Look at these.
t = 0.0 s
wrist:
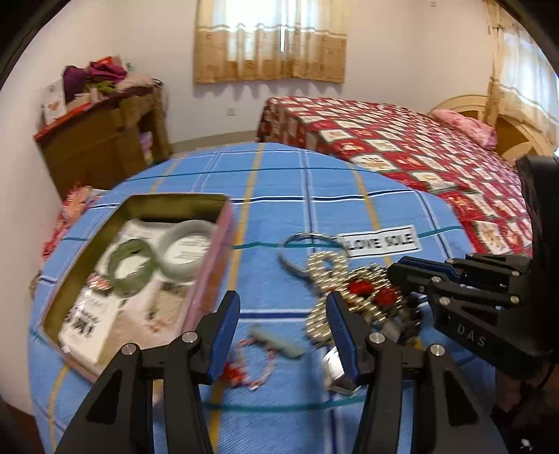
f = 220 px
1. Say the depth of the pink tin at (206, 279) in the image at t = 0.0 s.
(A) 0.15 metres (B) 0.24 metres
(A)
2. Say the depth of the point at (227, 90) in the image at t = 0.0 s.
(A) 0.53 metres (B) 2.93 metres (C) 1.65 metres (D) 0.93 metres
(C)
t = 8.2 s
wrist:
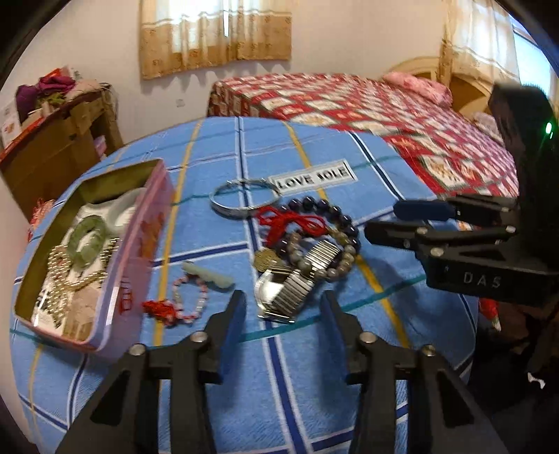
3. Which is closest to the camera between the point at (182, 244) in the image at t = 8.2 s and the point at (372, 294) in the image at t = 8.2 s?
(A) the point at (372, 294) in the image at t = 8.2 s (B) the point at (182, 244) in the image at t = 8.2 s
(A)
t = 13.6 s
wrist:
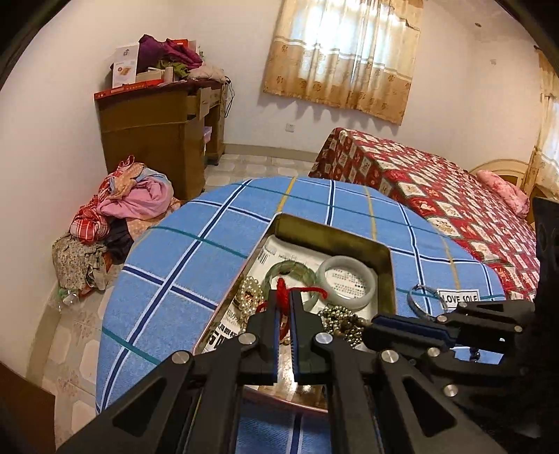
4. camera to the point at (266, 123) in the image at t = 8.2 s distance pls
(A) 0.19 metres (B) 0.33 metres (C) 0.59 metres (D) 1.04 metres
(B)
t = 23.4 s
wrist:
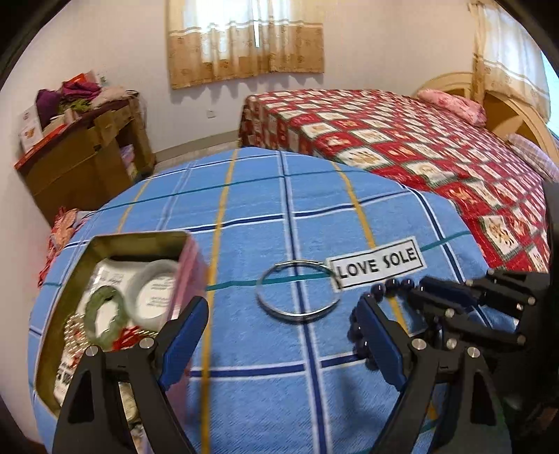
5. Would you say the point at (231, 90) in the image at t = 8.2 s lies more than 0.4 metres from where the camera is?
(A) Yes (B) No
(A)
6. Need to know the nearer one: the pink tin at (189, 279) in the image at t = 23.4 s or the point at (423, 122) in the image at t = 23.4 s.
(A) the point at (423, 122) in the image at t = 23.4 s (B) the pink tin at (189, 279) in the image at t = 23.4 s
(B)
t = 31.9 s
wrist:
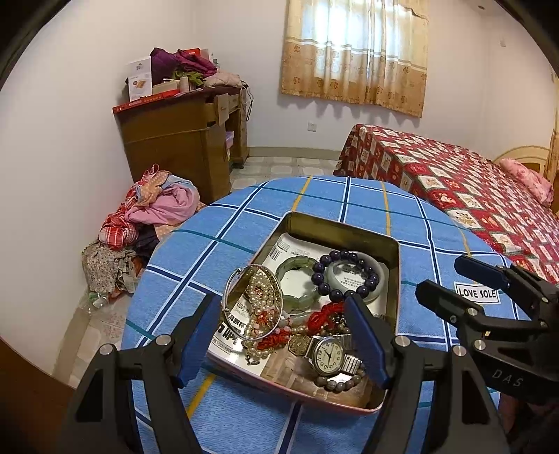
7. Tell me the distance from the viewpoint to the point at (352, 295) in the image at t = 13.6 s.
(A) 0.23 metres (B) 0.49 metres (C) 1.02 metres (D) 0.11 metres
(A)
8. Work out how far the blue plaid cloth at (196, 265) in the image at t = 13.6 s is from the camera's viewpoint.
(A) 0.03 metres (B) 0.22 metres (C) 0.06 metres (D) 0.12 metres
(B)
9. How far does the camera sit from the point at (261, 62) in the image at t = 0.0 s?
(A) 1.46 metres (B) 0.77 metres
(A)
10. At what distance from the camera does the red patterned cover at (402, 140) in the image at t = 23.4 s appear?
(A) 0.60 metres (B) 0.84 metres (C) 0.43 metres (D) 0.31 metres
(C)
